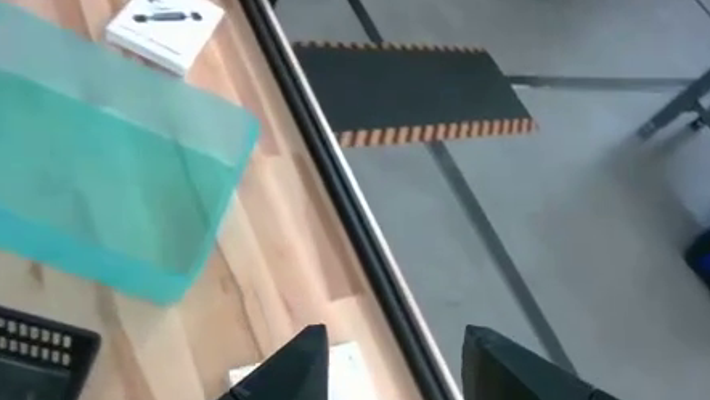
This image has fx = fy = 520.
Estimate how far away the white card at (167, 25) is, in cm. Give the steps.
Real span ~ 8.7 cm
Edges: (127, 5), (204, 44)
Span in pixels = sqrt((204 - 127)**2 + (44 - 5)**2) = 86 px
Distance from the camera = focal length * real span / span in pixels = 520 * 8.7 / 86 = 52.6 cm
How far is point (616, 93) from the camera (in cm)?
296.0
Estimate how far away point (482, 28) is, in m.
2.755
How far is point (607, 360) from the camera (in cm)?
189.6
